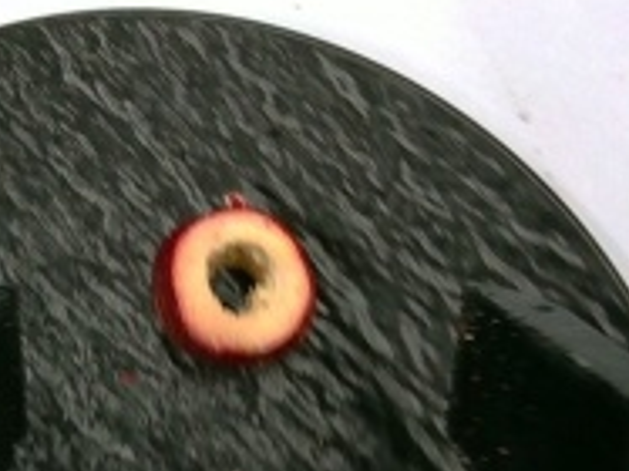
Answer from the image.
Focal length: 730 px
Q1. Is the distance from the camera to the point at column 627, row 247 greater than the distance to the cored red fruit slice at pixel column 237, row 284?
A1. yes

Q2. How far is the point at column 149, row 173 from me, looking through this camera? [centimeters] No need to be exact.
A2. Its depth is about 15cm.

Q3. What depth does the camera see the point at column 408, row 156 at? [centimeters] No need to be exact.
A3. Approximately 15cm.

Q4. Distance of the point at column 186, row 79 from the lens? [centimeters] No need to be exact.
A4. The point at column 186, row 79 sits about 15cm away.

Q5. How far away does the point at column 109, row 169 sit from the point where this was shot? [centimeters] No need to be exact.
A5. 15cm, roughly.

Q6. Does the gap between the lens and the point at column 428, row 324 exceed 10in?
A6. no

